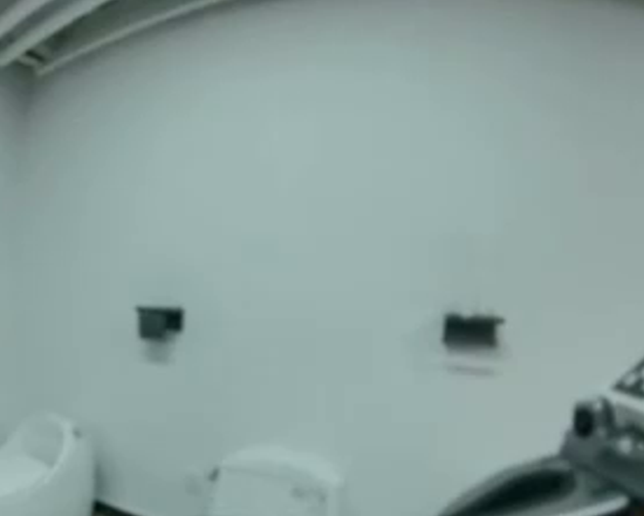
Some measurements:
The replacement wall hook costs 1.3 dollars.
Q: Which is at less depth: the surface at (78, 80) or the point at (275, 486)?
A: the point at (275, 486)
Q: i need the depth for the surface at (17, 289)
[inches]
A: 57.8 inches
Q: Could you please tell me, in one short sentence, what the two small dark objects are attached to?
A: The two small dark objects are on the pale wall.
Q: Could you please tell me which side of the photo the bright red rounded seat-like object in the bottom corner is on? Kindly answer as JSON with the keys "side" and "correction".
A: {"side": "left", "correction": "The rounded seat-like object is white, not bright red."}
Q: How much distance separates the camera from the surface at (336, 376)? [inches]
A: 47.0 inches
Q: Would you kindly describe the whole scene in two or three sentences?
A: The photo shows a slightly blurry indoor space with a large, pale wall and part of the ceiling at the top left. Two small dark fixtures are mounted on the wall, and white rounded furniture-like shapes sit along the bottom. Some dark and grey mechanical-looking parts reach in from the lower right corner.
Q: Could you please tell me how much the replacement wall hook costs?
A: The replacement wall hook costs 1.3 dollars.
